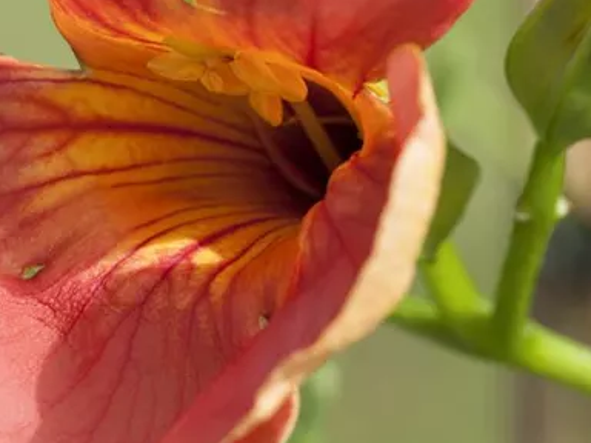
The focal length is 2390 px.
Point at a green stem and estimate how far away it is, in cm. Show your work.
Position in the image: (528, 245)
Edges: (500, 353), (551, 146)
Apparent span = sqrt((551 - 500)^2 + (353 - 146)^2) = 213 px
Real span: about 1.7 cm
Distance = focal length * real span / apparent span = 2390 * 1.7 / 213 = 19.1 cm
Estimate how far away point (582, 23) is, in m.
0.185
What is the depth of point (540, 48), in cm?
18.8
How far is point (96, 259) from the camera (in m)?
0.196
